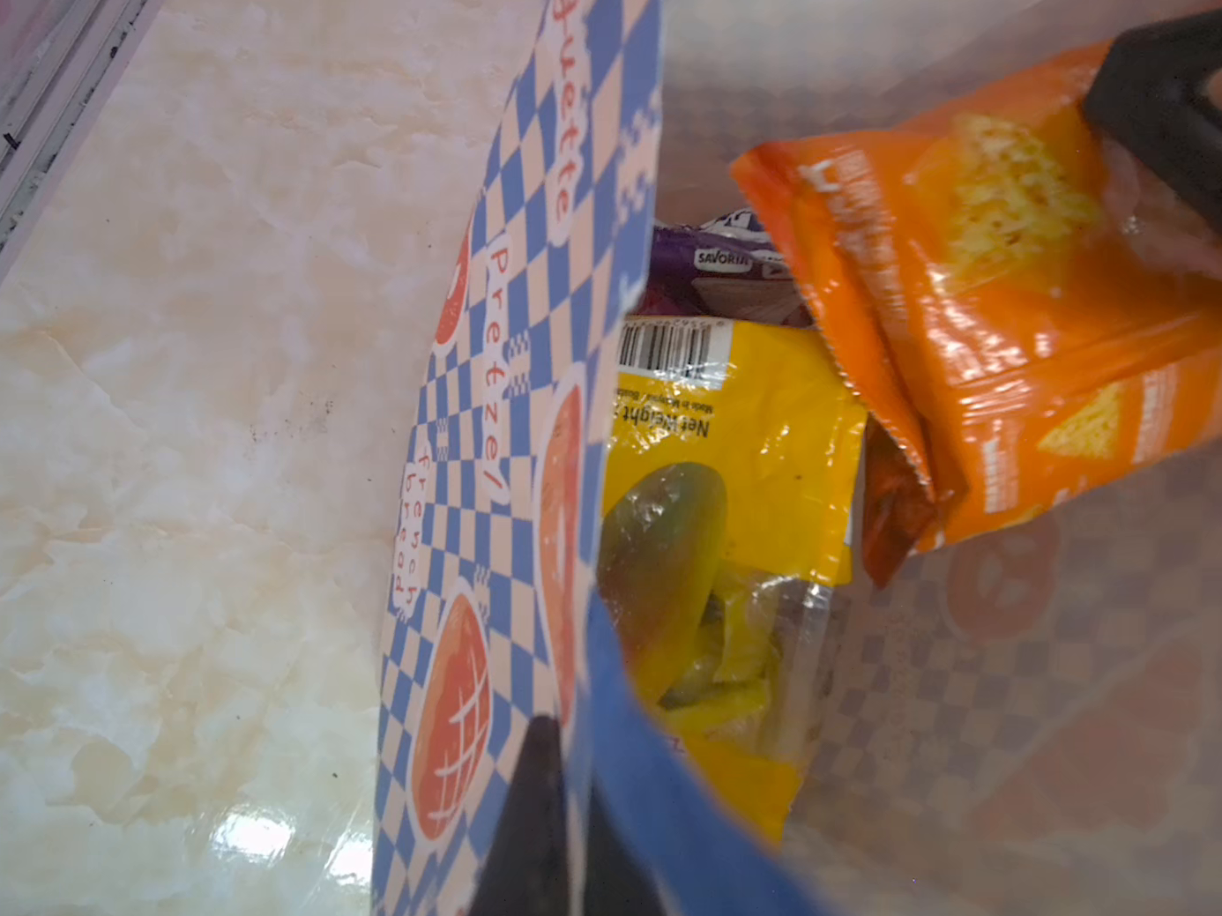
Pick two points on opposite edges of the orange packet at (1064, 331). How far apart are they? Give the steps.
Real span ≈ 8.6 cm
Endpoints: (949, 104), (1134, 469)
Span in the image = √((1134 - 949)² + (469 - 104)²) = 409 px
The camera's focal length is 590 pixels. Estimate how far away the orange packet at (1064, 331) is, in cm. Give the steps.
Depth = focal length × real span / span in the image = 590 × 8.6 / 409 = 12.4 cm
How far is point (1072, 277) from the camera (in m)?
0.124
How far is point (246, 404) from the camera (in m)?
0.311
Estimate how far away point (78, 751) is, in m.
0.268
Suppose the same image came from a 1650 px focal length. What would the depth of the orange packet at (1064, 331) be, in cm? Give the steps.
Depth = focal length × real span / span in the image = 1650 × 8.6 / 409 = 34.7 cm
